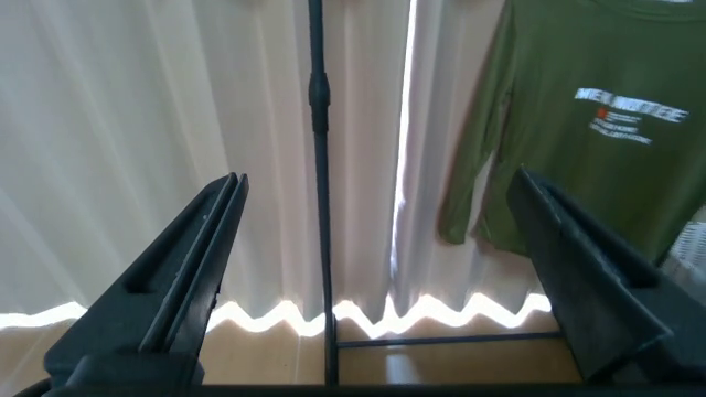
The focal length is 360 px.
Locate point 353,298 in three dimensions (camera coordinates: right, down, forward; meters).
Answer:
(0.009, 0.317, 1.157)

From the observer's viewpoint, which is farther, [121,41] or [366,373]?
[366,373]

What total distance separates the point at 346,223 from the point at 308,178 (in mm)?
205

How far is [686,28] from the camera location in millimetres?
472

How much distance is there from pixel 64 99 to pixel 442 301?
113.3cm

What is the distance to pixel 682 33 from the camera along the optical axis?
0.477 metres

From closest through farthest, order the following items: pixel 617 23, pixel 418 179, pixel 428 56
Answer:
pixel 617 23
pixel 428 56
pixel 418 179

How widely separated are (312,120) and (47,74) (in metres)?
0.582

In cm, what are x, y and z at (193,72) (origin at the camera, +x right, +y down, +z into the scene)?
(-30.8, -25.2, 69.5)

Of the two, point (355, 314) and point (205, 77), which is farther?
point (355, 314)

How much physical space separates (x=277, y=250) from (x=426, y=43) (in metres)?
0.673

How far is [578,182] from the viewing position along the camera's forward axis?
2.138 feet

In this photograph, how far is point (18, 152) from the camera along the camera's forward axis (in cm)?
82.0

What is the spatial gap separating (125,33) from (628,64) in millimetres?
865

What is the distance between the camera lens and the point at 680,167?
0.534 metres

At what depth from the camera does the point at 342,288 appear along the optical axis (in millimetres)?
1144

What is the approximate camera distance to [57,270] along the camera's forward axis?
1058 millimetres

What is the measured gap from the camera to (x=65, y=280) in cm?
108.3

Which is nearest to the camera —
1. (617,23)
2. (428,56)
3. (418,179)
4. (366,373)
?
(617,23)

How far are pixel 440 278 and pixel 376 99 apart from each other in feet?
2.021

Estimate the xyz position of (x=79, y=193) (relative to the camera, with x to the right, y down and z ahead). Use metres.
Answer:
(-0.679, -0.018, 0.885)

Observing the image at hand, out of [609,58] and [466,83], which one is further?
[466,83]

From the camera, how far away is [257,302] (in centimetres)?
112.6
